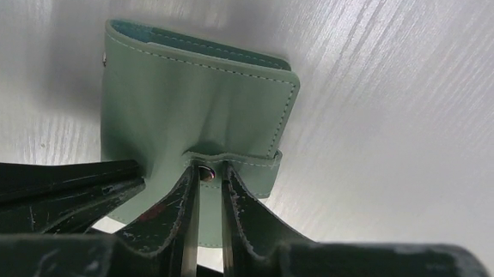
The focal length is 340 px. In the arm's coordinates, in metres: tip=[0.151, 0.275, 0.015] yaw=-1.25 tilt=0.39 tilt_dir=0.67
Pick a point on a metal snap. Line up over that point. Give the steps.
Metal snap: at (206, 173)
Where the gripper would land: (213, 159)
Offset right in the picture ≈ -0.002 m
Offset up in the picture ≈ 0.002 m
Picture right, in the arm's axes = (cos(yaw), sin(yaw)) = (cos(-1.25), sin(-1.25)) = (0.315, -0.949)
Picture up, in the arm's axes = (-sin(yaw), cos(yaw)) = (0.949, 0.315)
Move = offset right × picture right + offset up × picture up = -0.002 × (0.315, -0.949) + 0.002 × (0.949, 0.315) = (0.001, 0.003) m
New position = tip + move = (0.151, 0.275) + (0.001, 0.003) = (0.152, 0.278) m
Length of the move = √(0.001² + 0.003²) = 0.003 m
Lined up before moving (within 0.02 m)? 0.003 < 0.02, so yes
